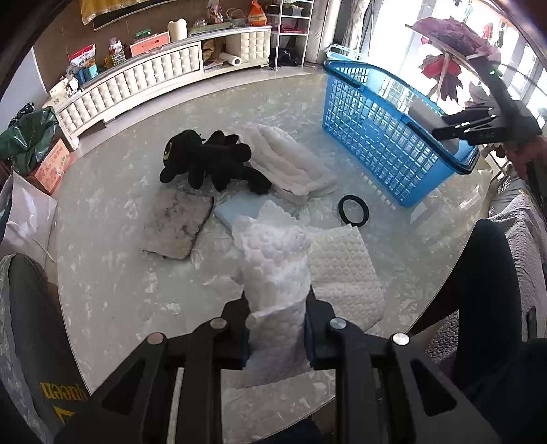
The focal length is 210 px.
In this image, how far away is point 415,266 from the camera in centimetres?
24.0

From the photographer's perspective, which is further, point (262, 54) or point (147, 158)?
point (262, 54)

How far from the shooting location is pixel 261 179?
0.261 metres

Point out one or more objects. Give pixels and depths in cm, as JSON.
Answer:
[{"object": "bunched white bubble wrap", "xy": [274, 270], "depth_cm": 8.0}, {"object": "counter", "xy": [113, 283], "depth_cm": 19.6}, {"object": "black plush toy", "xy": [209, 161], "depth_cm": 24.0}]

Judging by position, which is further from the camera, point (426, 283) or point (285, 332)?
point (426, 283)

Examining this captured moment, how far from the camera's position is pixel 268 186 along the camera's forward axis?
26.4cm

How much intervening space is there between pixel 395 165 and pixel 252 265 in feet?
0.859

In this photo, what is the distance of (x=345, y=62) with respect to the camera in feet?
0.832

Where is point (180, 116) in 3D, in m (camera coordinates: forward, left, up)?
(0.349, 0.195, 0.228)

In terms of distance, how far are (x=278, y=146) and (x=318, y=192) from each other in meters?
0.088

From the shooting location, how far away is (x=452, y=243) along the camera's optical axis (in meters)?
0.262

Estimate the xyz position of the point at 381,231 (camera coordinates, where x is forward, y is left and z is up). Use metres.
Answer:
(0.261, -0.143, -0.003)

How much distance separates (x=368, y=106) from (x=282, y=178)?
0.155 m

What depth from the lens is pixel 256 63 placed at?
132.1cm

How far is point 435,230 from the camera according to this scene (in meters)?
0.270

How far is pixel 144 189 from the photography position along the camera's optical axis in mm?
263

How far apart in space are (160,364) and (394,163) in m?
0.310

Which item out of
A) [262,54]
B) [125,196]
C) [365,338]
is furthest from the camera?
[262,54]
